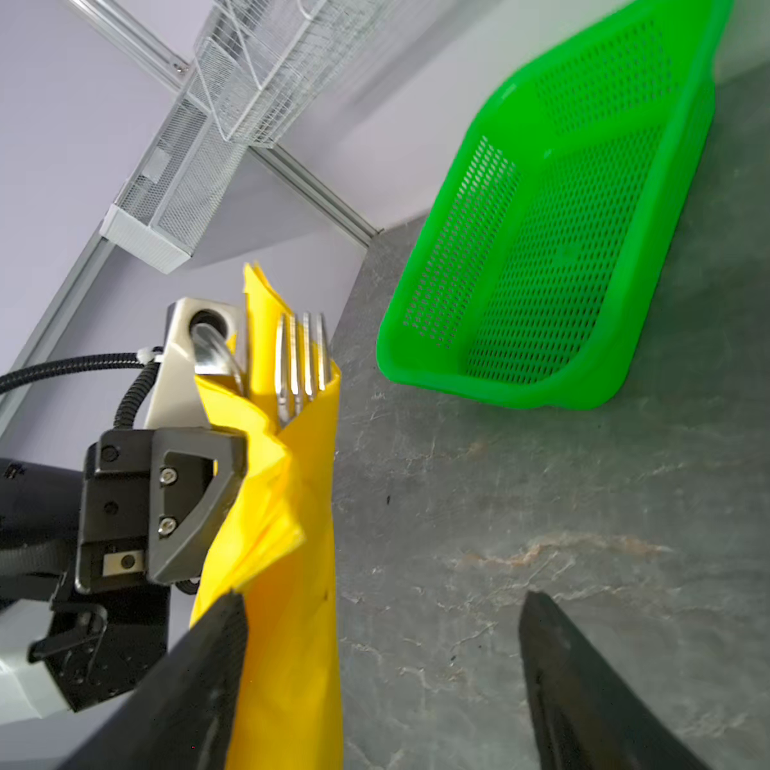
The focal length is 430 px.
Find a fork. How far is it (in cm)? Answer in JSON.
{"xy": [304, 380], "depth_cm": 16.7}
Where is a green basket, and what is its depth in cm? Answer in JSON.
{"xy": [518, 308], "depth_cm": 46.9}
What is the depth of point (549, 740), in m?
0.081
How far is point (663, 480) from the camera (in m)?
0.301
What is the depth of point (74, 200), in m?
0.624
